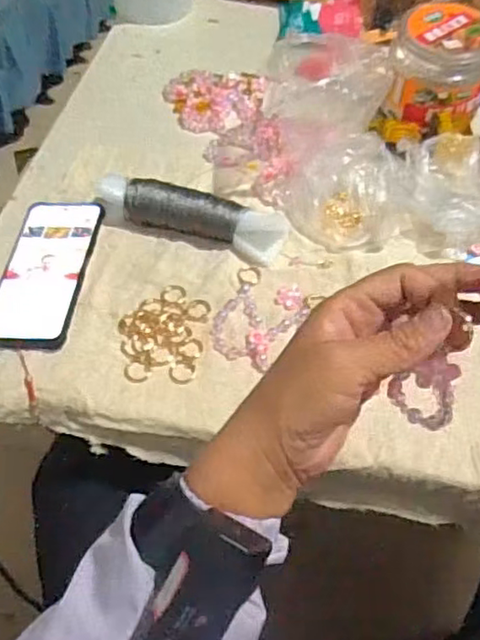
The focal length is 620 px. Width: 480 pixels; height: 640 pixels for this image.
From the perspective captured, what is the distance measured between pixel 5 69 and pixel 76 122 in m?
0.710

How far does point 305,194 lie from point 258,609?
0.398 m

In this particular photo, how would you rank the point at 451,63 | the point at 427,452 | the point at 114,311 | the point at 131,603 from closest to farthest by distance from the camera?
the point at 131,603 → the point at 427,452 → the point at 114,311 → the point at 451,63

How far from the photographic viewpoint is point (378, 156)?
2.015 feet

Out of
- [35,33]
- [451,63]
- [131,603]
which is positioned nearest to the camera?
[131,603]

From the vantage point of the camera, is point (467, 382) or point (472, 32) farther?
point (472, 32)

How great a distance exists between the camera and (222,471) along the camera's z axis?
0.303 m

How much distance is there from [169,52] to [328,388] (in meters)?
0.647

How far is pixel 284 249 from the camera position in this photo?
1.950ft

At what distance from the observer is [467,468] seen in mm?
472

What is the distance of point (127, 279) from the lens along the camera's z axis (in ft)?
1.903

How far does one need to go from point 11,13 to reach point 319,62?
0.908 m

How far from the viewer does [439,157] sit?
0.653m

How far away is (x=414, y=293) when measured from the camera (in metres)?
0.316

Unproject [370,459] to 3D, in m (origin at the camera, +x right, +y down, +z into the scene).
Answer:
(0.102, 0.109, 0.477)

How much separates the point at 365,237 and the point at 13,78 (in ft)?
3.356

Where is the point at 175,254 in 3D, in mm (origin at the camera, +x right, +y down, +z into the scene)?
(-61, -62, 597)

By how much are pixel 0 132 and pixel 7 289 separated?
879 millimetres

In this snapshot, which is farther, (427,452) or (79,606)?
(427,452)

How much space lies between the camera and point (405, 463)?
0.474 metres

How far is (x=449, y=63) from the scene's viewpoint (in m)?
0.639

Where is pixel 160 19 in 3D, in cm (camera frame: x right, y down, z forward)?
(-10.3, -39.2, 83.8)

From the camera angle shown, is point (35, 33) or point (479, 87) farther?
point (35, 33)
